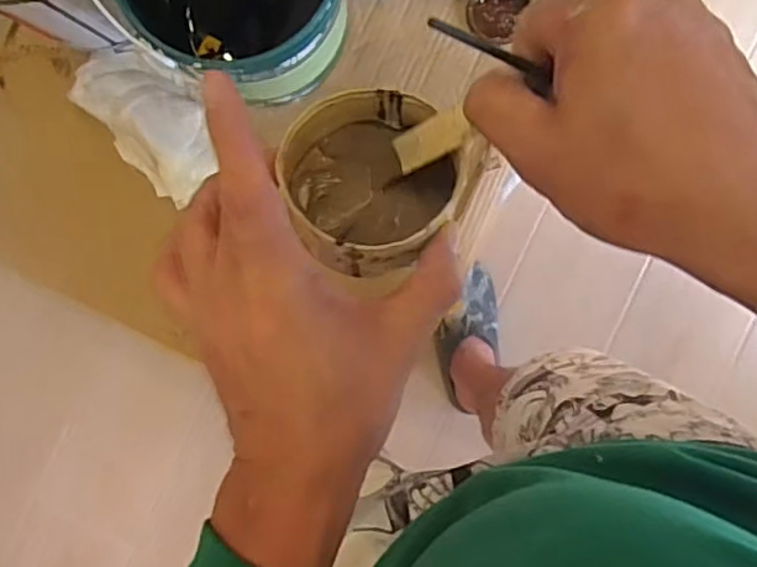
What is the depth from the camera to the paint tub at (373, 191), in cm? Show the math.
Opposite edges: (275, 175), (481, 175)
Real span parallel to the image plane ≈ 10.3 cm
Span in the image = 481 - 275 = 206 px
Focal length ≈ 710 px
Depth = focal length × real span / span in the image = 710 × 10.3 / 206 = 35.5 cm
